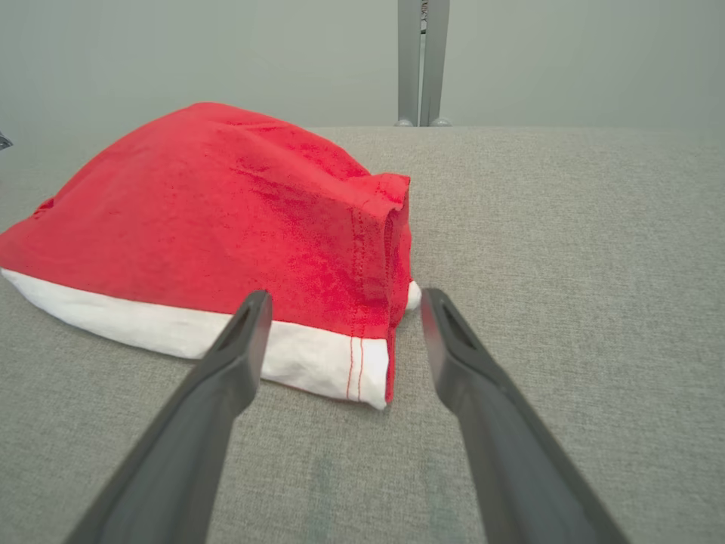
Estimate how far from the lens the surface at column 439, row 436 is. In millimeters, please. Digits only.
179
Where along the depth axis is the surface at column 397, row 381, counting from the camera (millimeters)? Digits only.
195
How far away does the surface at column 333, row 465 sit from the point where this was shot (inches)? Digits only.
6.8
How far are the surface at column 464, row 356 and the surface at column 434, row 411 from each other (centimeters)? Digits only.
11.2
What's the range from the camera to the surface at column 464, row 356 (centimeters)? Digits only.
8.6
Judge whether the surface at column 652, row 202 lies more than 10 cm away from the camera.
yes
